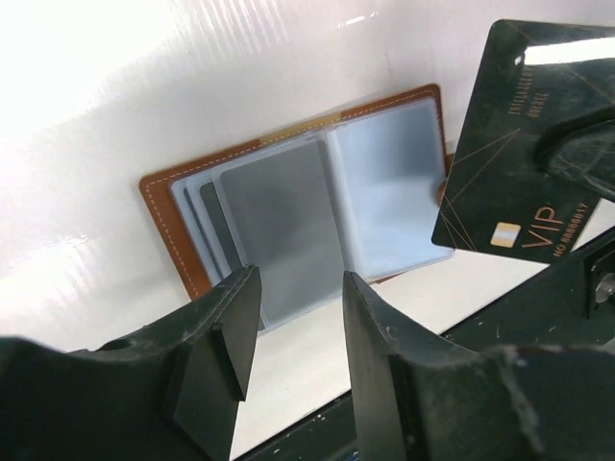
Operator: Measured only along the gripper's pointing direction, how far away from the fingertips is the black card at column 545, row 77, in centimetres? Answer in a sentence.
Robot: Along the gripper's pointing direction, the black card at column 545, row 77 lies ahead of the fingertips by 3.2 centimetres.
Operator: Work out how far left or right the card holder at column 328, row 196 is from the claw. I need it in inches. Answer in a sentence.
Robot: I need to move sideways to line up with the card holder at column 328, row 196, and the move is 0.5 inches right.
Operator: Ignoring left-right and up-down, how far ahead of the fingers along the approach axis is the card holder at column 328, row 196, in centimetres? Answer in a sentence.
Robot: The along-axis distance from the fingertips to the card holder at column 328, row 196 works out to 5.3 centimetres.
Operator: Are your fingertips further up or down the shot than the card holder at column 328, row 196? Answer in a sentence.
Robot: The fingertips are further down in the shot.
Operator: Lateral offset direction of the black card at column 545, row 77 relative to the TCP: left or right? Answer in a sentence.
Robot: With respect to the fingers, the black card at column 545, row 77 is located on the right.
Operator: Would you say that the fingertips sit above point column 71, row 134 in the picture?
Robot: No.
